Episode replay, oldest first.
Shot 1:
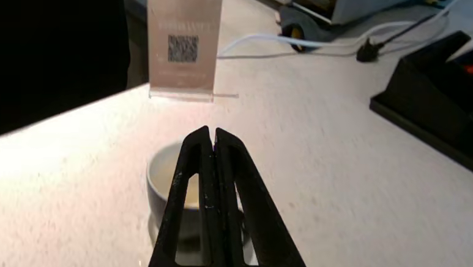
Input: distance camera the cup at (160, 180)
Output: 36.9cm.
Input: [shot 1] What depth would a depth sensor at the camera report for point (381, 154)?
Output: 57.5cm.
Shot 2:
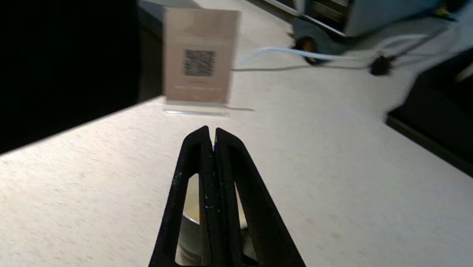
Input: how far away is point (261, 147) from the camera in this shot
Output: 57.3cm.
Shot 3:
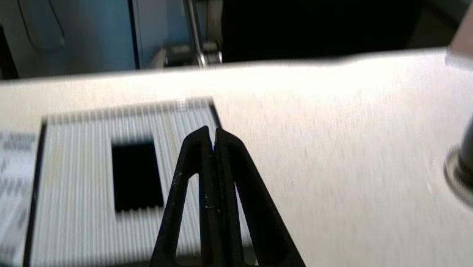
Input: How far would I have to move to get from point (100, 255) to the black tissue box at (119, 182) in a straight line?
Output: 5.6cm.
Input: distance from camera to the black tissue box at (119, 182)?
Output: 24.7cm.
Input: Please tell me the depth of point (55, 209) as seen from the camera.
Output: 22.2cm.
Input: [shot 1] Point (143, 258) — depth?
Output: 39.6cm.
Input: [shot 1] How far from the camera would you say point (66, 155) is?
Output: 49.1cm.
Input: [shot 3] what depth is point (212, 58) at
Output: 136.8cm.
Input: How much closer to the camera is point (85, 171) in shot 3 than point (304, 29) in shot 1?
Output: 51.4cm.
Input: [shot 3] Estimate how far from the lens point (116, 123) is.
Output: 29.0cm.
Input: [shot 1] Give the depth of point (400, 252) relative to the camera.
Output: 45.6cm.
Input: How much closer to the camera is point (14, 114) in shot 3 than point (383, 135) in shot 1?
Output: 9.7cm.
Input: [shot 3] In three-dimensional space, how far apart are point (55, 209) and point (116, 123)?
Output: 8.8cm.
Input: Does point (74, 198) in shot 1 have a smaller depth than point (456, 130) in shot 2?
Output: Yes.
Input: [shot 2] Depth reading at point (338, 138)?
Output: 61.0cm.
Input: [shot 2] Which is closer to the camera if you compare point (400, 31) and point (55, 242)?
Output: Point (55, 242).
